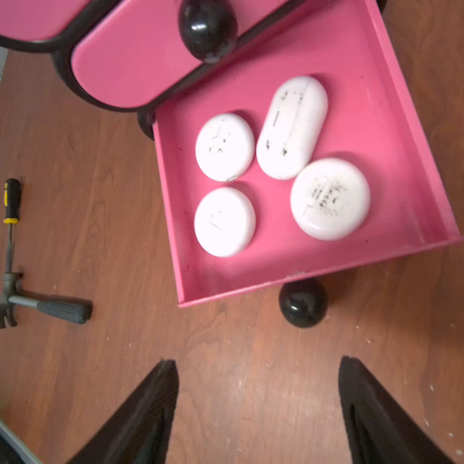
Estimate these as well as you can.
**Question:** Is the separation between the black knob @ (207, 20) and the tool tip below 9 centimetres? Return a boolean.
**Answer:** False

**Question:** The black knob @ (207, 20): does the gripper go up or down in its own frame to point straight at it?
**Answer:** Go up.

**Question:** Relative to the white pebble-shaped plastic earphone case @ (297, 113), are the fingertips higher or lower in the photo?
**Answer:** In the photo, the fingertips appear lower than the white pebble-shaped plastic earphone case @ (297, 113).

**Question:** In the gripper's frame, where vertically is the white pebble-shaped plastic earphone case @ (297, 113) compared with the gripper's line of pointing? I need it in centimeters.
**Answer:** 7.5 centimetres up in the tool frame.

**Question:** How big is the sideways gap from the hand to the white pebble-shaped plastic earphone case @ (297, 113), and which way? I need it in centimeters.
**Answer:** 2.1 centimetres right or so.

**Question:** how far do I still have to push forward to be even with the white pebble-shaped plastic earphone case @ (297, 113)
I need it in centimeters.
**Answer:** About 12.3 centimetres along the axis.

